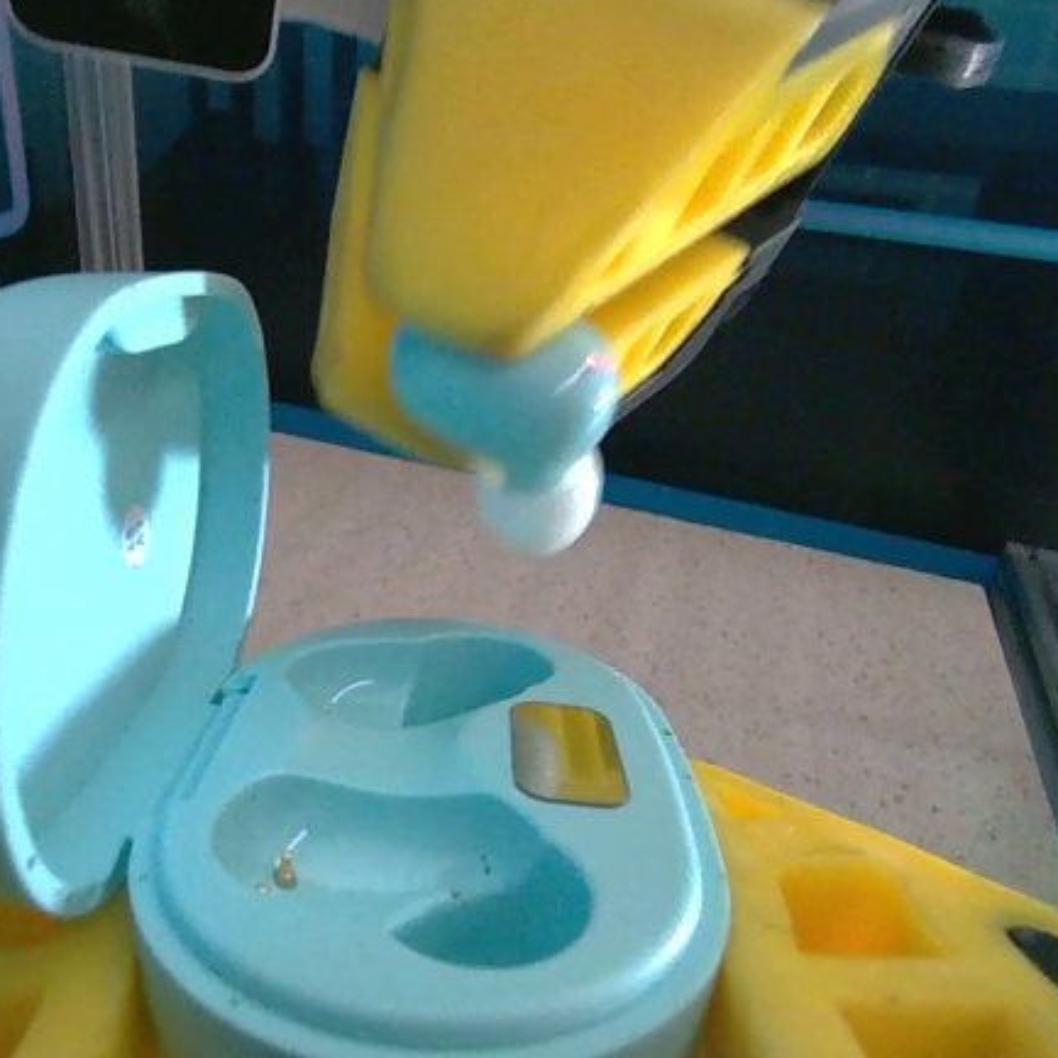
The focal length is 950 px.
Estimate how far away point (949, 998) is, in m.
0.054
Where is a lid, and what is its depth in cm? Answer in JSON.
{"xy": [57, 575], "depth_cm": 7.1}
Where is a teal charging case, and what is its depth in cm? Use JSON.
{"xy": [382, 836], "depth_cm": 6.6}
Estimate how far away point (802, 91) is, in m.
0.086
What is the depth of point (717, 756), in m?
0.459
